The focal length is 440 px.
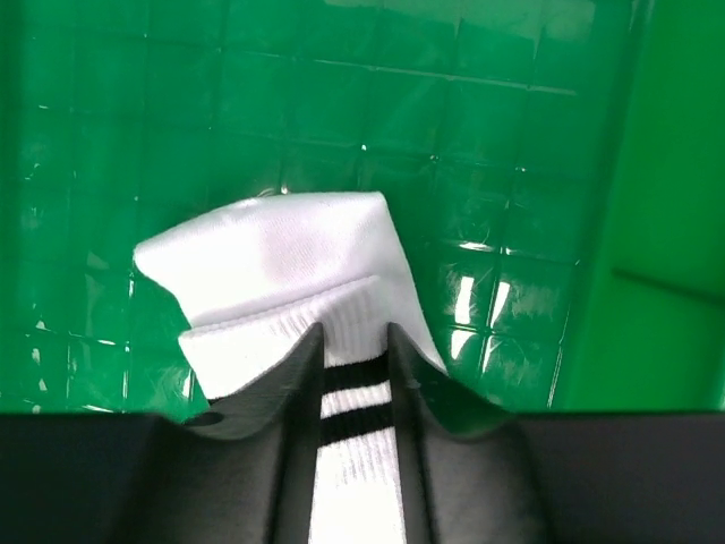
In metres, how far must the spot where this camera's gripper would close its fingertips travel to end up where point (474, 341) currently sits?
0.042

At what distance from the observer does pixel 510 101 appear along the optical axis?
0.466ft

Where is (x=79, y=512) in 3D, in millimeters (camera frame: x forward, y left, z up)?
(30, 19, -16)

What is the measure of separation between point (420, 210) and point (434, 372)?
0.065 meters

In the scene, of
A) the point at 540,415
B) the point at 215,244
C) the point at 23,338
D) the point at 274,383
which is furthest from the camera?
the point at 23,338

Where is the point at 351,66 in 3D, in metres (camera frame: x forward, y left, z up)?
(0.144, 0.003, 0.068)

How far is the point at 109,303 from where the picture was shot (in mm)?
162

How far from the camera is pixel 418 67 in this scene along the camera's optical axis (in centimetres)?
14.3

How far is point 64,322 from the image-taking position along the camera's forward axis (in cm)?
16.5

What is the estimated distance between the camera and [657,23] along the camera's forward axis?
131mm

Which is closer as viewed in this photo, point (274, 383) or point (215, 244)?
point (274, 383)

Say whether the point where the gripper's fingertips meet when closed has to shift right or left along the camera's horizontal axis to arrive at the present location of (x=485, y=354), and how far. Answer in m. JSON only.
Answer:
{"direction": "right", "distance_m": 0.045}

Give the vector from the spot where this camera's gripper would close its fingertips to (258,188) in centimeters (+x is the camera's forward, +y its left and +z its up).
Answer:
(0.3, 3.3, 5.0)

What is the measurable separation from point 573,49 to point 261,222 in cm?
11.3

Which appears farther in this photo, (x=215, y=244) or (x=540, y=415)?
(x=215, y=244)

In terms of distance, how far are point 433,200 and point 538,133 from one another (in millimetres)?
40

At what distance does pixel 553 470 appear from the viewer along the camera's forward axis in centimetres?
3.1

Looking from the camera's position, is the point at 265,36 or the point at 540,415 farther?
the point at 265,36

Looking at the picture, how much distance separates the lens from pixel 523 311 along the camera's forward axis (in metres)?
0.151

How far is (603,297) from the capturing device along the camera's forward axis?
0.464ft

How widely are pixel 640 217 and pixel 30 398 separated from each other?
22.4cm

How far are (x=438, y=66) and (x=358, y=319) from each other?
86 millimetres

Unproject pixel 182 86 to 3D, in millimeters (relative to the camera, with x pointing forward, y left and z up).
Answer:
(149, 60, 63)

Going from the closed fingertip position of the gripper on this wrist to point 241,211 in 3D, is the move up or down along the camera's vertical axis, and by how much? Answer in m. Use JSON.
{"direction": "up", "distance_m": 0.040}

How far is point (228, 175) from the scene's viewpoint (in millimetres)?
152

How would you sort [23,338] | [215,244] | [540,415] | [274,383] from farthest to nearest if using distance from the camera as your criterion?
[23,338], [215,244], [274,383], [540,415]

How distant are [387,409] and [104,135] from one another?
136 millimetres
